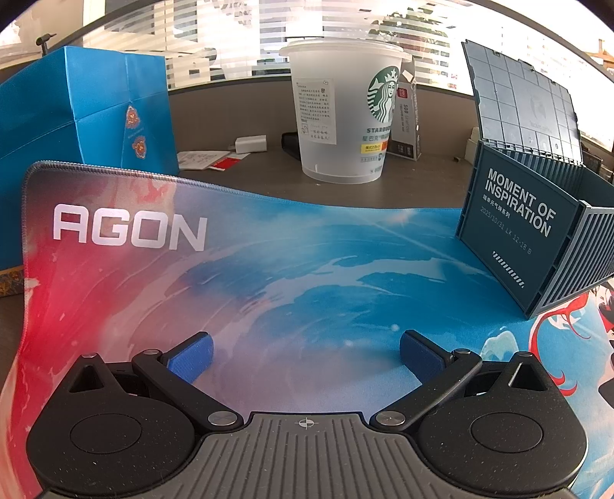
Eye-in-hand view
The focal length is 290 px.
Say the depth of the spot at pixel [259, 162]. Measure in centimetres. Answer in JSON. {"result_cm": 41}
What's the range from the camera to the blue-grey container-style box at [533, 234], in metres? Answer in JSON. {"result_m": 0.15}
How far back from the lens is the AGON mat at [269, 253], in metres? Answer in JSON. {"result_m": 0.22}
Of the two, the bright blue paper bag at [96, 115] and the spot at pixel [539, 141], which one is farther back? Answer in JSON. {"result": "spot at pixel [539, 141]"}
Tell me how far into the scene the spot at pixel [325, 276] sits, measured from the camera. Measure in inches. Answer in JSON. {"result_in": 8}
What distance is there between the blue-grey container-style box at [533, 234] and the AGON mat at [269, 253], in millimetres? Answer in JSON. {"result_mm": 200}
